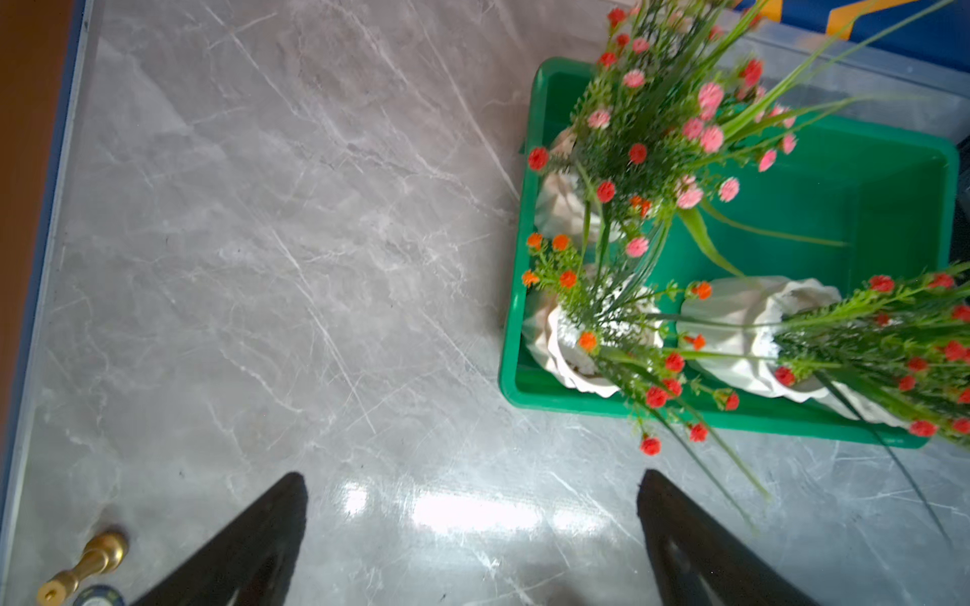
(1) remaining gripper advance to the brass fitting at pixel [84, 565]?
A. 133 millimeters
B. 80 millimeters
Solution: B.
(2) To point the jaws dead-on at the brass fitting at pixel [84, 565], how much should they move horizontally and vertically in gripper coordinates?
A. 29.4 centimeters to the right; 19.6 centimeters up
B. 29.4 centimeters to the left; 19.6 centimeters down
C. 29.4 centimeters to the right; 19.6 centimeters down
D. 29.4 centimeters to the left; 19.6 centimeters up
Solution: B.
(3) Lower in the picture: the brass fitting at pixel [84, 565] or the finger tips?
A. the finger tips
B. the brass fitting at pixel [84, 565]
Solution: B.
